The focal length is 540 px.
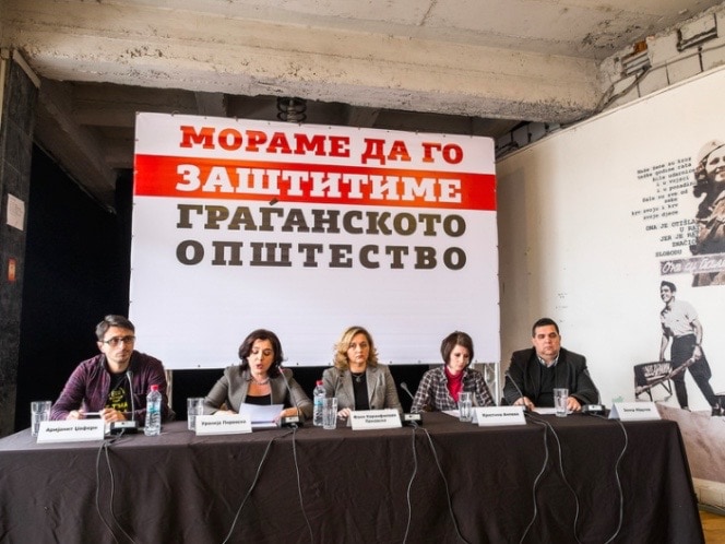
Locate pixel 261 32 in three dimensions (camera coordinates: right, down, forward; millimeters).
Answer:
(-552, -1311, 2955)

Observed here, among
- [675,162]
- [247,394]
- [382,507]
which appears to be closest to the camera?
[382,507]

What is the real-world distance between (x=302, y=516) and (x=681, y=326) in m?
2.23

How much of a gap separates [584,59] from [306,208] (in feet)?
6.63

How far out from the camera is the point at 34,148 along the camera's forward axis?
3758 millimetres

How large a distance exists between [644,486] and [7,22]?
135 inches

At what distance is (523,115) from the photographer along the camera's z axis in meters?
3.47

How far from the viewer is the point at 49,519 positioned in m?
1.48

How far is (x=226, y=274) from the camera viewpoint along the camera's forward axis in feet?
9.74

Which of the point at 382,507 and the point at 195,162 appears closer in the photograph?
the point at 382,507

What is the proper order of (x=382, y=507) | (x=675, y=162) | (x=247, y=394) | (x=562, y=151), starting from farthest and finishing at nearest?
(x=562, y=151) → (x=675, y=162) → (x=247, y=394) → (x=382, y=507)

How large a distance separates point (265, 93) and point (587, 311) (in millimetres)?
2331

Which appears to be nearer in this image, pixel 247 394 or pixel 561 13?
pixel 247 394

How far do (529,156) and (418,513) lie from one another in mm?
2832

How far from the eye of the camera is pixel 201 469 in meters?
1.59

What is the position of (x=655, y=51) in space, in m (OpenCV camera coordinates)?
(1.67, -1.26, 3.08)

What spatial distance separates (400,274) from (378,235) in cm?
27

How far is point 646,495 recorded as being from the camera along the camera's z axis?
1839 mm

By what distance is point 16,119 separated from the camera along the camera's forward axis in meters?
2.63

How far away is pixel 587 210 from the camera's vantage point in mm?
3355

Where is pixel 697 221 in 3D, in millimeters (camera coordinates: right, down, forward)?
(1707, -259, 2756)

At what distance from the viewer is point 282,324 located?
3.02 metres

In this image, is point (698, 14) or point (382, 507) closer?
point (382, 507)
